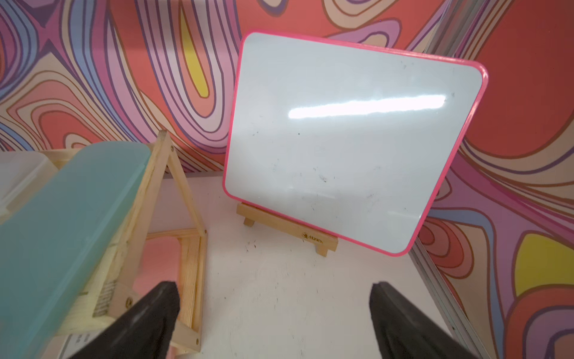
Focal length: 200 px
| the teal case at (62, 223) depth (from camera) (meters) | 0.15 |
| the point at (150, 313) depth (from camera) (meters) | 0.08 |
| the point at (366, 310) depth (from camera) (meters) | 0.33 |
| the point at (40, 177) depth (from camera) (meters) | 0.20 |
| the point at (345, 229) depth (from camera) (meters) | 0.35 |
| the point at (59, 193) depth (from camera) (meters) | 0.17 |
